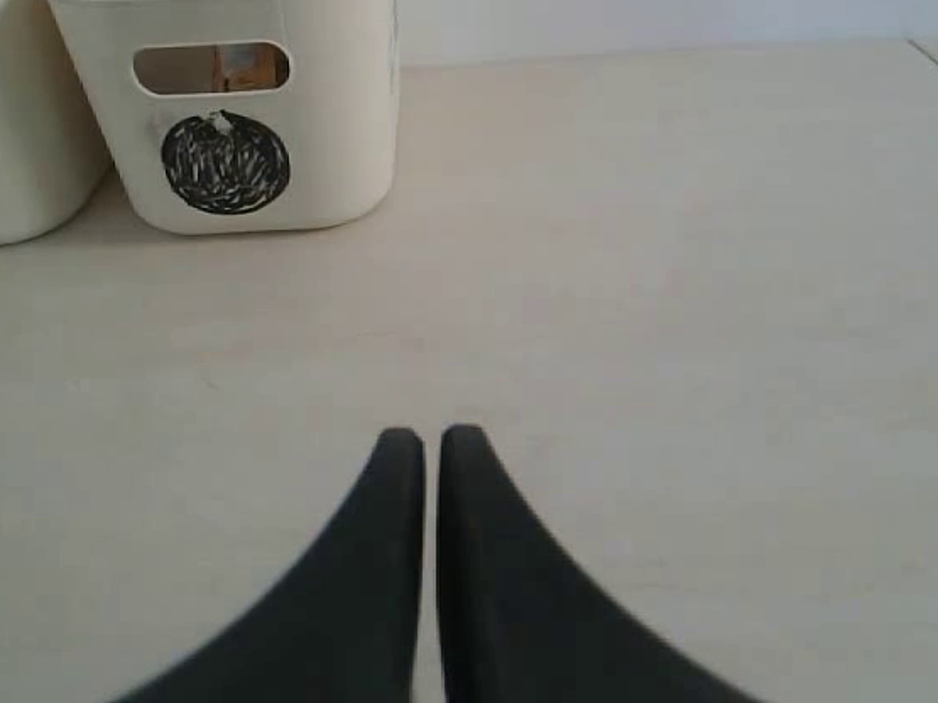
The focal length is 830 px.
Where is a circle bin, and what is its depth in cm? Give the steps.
Position in the image: (109, 14)
Edge pixels: (76, 65), (396, 58)
Size in the image = sqrt((396 - 76)^2 + (65 - 58)^2) = 320 px
Actual size: about 16.6 cm
Depth = focal length * actual size / size in the image = 830 * 16.6 / 320 = 43.1 cm
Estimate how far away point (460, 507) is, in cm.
9.2
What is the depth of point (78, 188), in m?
0.505
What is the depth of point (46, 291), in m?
0.451
